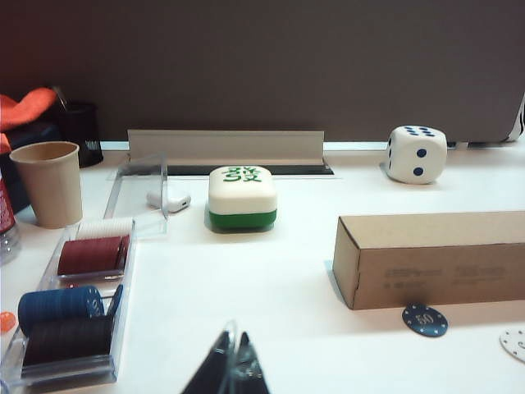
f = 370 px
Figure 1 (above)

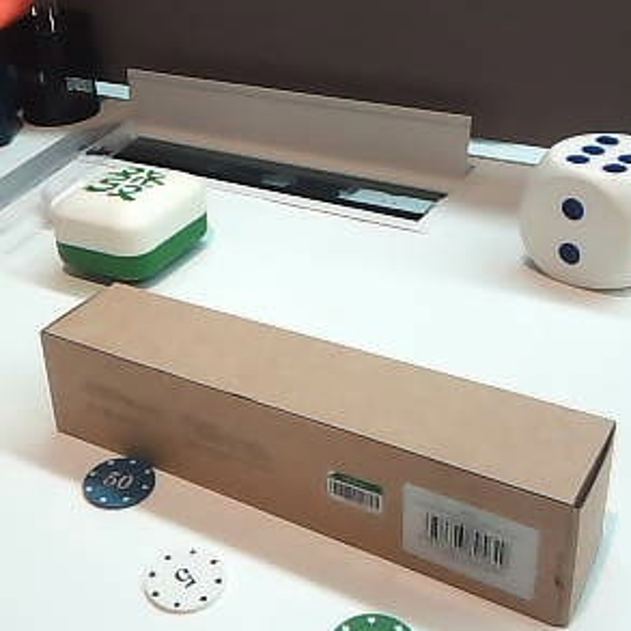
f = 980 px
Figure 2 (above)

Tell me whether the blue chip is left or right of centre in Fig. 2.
Left.
